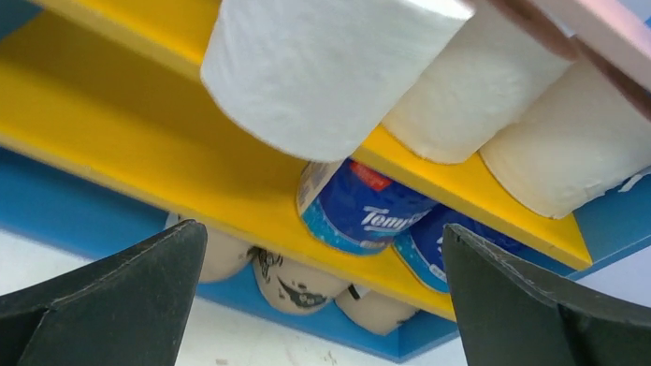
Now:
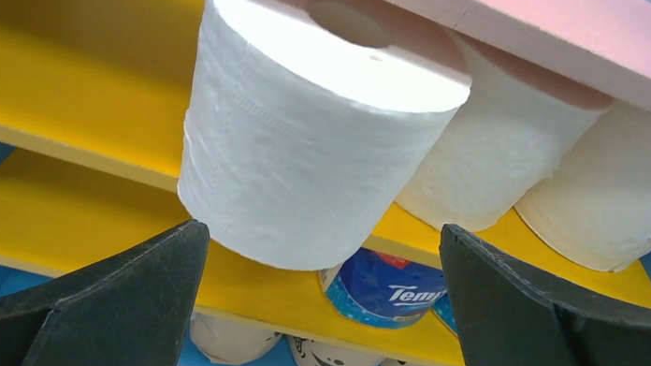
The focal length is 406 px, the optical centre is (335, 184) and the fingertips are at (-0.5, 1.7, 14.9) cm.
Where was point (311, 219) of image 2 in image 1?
[327, 103]
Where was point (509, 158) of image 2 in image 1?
[488, 92]
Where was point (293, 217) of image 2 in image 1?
[312, 99]
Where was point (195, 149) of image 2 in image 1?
[232, 27]
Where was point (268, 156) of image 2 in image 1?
[307, 33]
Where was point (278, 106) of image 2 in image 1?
out of view
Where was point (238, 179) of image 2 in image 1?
[272, 54]
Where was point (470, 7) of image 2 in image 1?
out of view
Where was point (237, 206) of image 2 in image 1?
[263, 83]
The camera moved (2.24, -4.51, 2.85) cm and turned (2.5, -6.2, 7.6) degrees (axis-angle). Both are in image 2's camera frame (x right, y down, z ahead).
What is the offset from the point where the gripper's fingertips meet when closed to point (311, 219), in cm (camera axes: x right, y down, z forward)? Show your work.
Same point in image 1: (327, 103)
Lens distortion: small
Corrected for the turn = (327, 103) rotated by (-2.5, 6.2, -7.6) degrees = (361, 120)
Parallax in y = 120 - 219 = -99 px
Pixels from centre = 120 - 184 = -64 px
Depth = (focal length · move down - pixels from centre · move ahead) / parallax = (406 · (-4.51) - (-64) · 2.85) / (-99) = (-1831.06 - (-182.4)) / (-99) = -1648.66 / (-99) = 16.7 cm
Right of the camera = (x - centre x) · depth / focal length = (311 - 335) · 16.7 / 406 = -1.0 cm
Down from the camera = (y - centre y) · depth / focal length = (219 - 184) · 16.7 / 406 = 1.4 cm
From the fingertips = (right, down, depth) - fingertips = (-1.0, 1.4, 16.7) - (-0.5, 1.7, 14.9) = (-0.5, -0.3, 1.8) cm
Between the fingers? maybe
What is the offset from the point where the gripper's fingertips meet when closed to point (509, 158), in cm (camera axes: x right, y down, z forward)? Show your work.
Same point in image 1: (488, 92)
Lens distortion: small
Corrected for the turn = (488, 92) rotated by (-2.5, 6.2, -7.6) degrees = (525, 84)
Parallax in y = 84 - 158 = -74 px
Pixels from centre = 84 - 184 = -100 px
Depth = (focal length · move down - pixels from centre · move ahead) / parallax = (406 · (-4.51) - (-100) · 2.85) / (-74) = (-1831.06 - (-285)) / (-74) = -1546.06 / (-74) = 20.9 cm
Right of the camera = (x - centre x) · depth / focal length = (509 - 335) · 20.9 / 406 = 9.0 cm
Down from the camera = (y - centre y) · depth / focal length = (158 - 184) · 20.9 / 406 = -1.3 cm
From the fingertips = (right, down, depth) - fingertips = (9.0, -1.3, 20.9) - (-0.5, 1.7, 14.9) = (9.5, -3.0, 6.0) cm
Between the fingers? no
